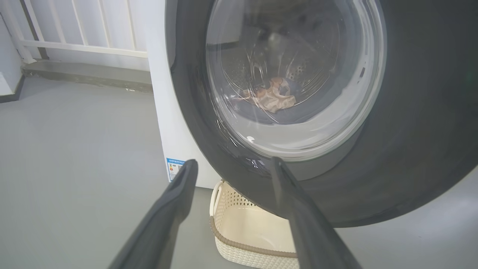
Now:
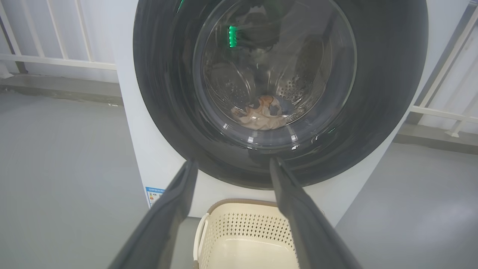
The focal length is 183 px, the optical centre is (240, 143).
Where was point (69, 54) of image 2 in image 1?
[89, 41]
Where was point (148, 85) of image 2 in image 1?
[175, 63]
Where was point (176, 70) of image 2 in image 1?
[199, 50]
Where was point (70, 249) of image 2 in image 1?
[101, 210]
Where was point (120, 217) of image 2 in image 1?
[143, 186]
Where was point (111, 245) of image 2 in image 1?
[136, 208]
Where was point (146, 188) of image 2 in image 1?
[167, 159]
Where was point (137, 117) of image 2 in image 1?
[162, 94]
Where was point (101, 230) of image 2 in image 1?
[127, 196]
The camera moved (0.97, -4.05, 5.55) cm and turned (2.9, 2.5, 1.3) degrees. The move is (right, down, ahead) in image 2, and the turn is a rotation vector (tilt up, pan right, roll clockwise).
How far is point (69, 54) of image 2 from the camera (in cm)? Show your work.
Match in image 1: (89, 41)
Lens distortion: too large to triangulate
Depth by eye ≈ 112.3 cm
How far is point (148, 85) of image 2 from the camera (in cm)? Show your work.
Match in image 1: (175, 63)
Lens distortion: small
Corrected for the turn = (175, 63) rotated by (-2.9, -2.5, -1.3) degrees = (166, 74)
Shift in x = 166 − 148 = 18 px
Pixels from centre = 166 − 240 = -74 px
Depth = (focal length × move right − pixels from centre × move ahead) / shift = (183 × 0.97 − (-74) × 5.55) / 18 = (177.51 − (-410.7)) / 18 = 588.21 / 18 = 32.7 cm
